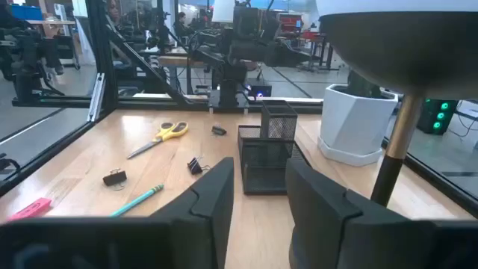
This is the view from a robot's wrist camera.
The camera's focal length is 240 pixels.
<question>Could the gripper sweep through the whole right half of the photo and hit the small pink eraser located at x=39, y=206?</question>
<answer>no</answer>
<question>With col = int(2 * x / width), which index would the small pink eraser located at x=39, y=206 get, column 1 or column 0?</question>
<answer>column 0</answer>
